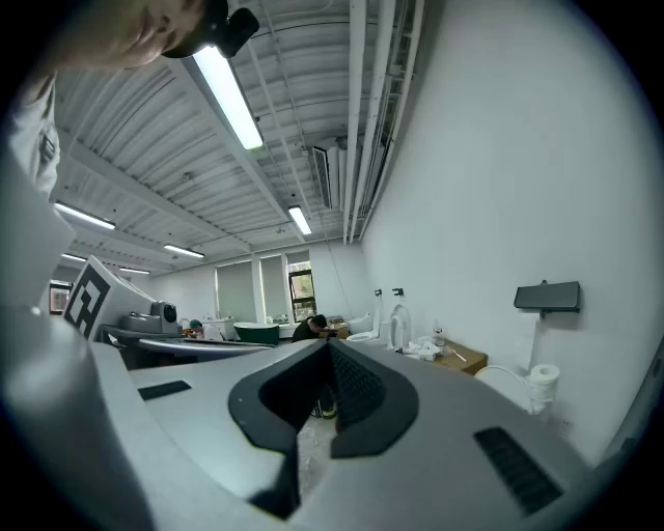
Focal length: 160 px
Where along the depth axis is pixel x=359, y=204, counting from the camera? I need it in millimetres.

2478 millimetres

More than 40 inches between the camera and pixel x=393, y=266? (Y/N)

Y

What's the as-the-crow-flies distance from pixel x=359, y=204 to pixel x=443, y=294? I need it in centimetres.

188.9 centimetres

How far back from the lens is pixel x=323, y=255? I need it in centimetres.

435.3 centimetres

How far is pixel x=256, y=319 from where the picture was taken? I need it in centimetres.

395.4 centimetres

